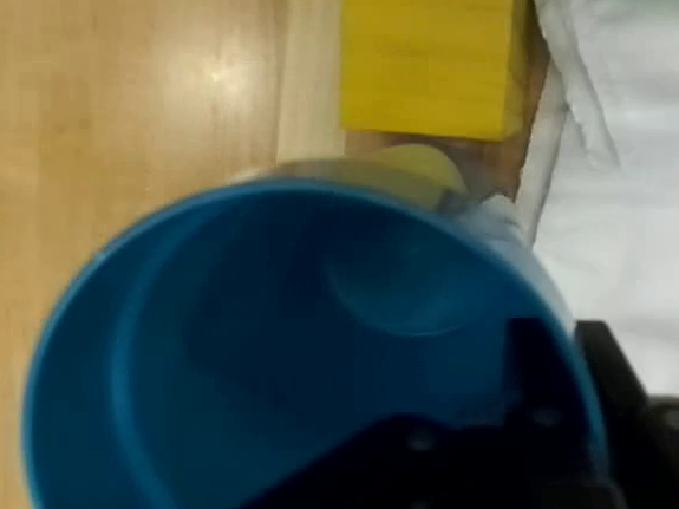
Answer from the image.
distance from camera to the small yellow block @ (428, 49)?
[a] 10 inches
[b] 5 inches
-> a
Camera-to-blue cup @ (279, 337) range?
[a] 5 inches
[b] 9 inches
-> b
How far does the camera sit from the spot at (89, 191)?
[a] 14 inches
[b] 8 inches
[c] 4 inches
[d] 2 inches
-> a
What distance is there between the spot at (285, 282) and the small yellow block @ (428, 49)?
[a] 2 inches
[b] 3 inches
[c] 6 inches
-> b
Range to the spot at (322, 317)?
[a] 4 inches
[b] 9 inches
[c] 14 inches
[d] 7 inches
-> b
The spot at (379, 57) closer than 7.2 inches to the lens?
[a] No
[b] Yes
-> a
